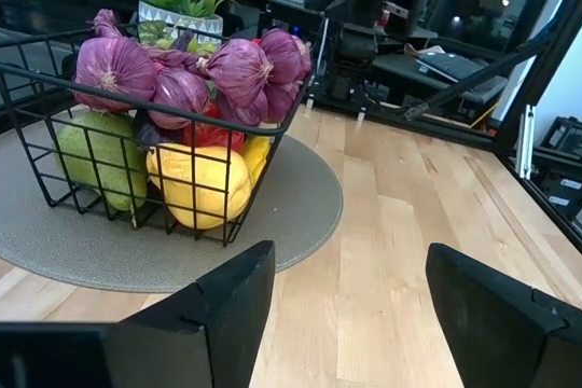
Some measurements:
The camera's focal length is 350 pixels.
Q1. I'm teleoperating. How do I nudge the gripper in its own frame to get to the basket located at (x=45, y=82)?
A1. 18.6 cm left, 4.9 cm up and 13.4 cm forward

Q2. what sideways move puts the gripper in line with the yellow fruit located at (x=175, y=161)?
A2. 12.9 cm left

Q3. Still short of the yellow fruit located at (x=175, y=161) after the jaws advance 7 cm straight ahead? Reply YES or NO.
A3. YES

